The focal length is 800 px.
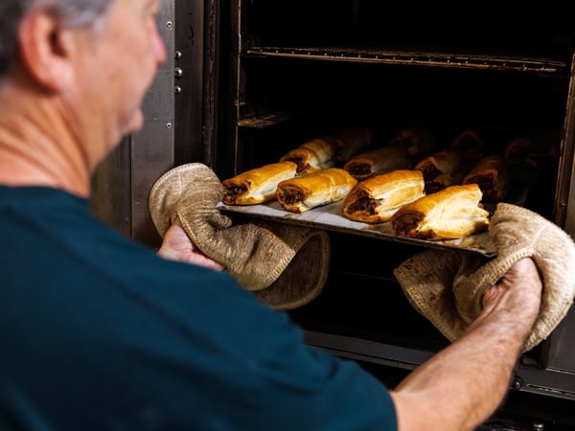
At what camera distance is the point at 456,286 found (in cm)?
196

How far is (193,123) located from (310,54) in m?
0.38

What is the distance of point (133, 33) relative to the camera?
983mm

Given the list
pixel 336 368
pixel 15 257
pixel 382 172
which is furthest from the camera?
pixel 382 172

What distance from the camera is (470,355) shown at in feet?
5.08

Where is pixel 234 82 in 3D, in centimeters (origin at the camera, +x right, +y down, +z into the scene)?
(-15, -37, 223)

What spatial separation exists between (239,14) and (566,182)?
3.14 ft

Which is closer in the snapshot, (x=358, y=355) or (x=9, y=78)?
(x=9, y=78)

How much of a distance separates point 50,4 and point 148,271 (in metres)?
0.32

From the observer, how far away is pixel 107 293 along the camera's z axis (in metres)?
0.90

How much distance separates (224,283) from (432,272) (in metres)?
1.11

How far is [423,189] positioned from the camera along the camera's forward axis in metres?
2.28

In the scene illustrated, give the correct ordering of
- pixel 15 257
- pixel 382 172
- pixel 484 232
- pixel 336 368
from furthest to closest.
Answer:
pixel 382 172 → pixel 484 232 → pixel 336 368 → pixel 15 257

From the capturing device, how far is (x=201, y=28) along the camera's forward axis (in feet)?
7.08

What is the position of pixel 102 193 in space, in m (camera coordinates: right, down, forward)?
(-0.50, -0.06, 2.17)

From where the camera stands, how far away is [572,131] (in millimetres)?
1860

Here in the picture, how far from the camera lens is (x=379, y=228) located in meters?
2.03

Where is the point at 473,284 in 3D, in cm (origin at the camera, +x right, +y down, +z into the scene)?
(44, 16, 189)

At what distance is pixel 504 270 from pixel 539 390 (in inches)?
15.7

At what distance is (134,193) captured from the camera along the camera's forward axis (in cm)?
221

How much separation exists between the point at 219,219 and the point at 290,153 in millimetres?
423

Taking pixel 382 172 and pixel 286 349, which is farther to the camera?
pixel 382 172
